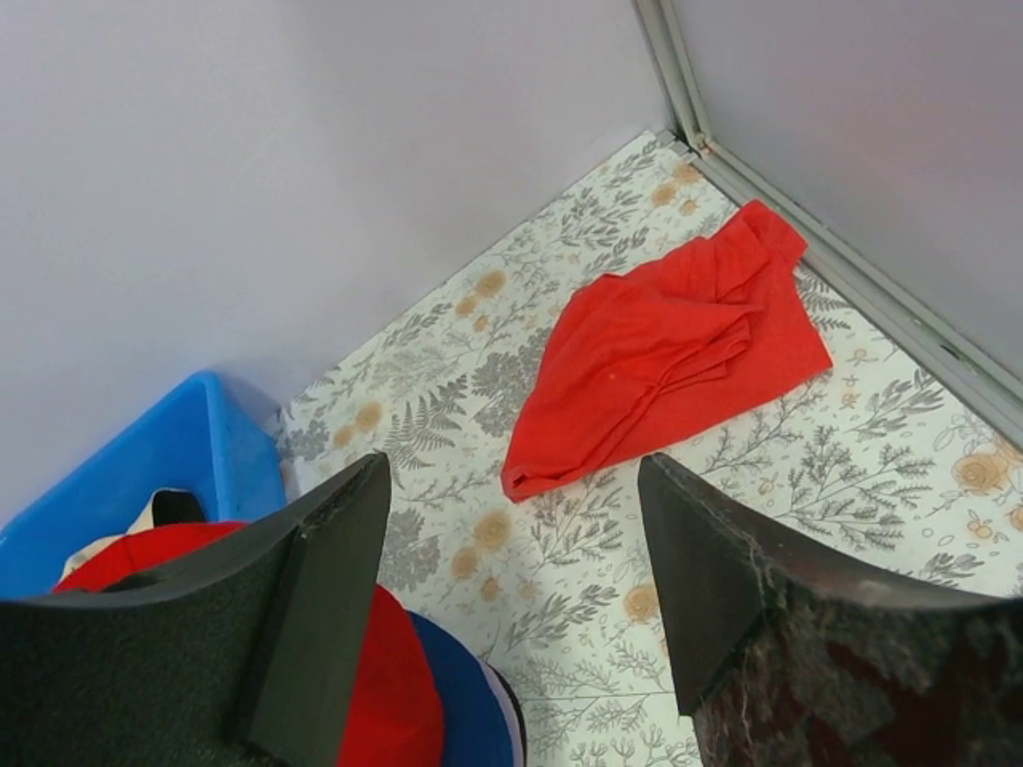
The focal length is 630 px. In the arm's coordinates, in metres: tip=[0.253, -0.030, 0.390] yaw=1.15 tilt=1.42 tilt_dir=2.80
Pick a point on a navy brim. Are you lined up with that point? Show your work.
Navy brim: pixel (477, 739)
Going straight down, the gripper lands at: (766, 658)
Gap right in the picture ≈ -0.166 m
Gap up in the picture ≈ -0.052 m
Picture right, in the arm's axes = (cos(yaw), sin(yaw)) = (cos(1.15), sin(1.15)) = (0.408, 0.913)
Picture up, in the arm's axes = (-sin(yaw), cos(yaw)) = (-0.913, 0.408)
Move = gap right × picture right + gap up × picture up = -0.166 × (0.408, 0.913) + (-0.052) × (-0.913, 0.408) = (-0.020, -0.173) m
Goal = tip + move = (0.253, -0.030) + (-0.020, -0.173) = (0.233, -0.203) m
Length of the move = √((-0.020)² + (-0.173)²) = 0.174 m
Lined up (within 0.02 m)? 0.174 ≥ 0.02, so no
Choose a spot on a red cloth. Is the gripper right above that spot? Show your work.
Red cloth: pixel (673, 347)
Going straight down, the gripper lands at: (766, 658)
Gap right in the picture ≈ -0.026 m
Gap up in the picture ≈ 0.254 m
Picture right, in the arm's axes = (cos(yaw), sin(yaw)) = (cos(1.15), sin(1.15)) = (0.408, 0.913)
Picture up, in the arm's axes = (-sin(yaw), cos(yaw)) = (-0.913, 0.408)
Move = gap right × picture right + gap up × picture up = -0.026 × (0.408, 0.913) + 0.254 × (-0.913, 0.408) = (-0.243, 0.080) m
Goal = tip + move = (0.253, -0.030) + (-0.243, 0.080) = (0.010, 0.050) m
Length of the move = √((-0.243)² + 0.080²) = 0.256 m
Lined up (within 0.02 m)? 0.256 ≥ 0.02, so no
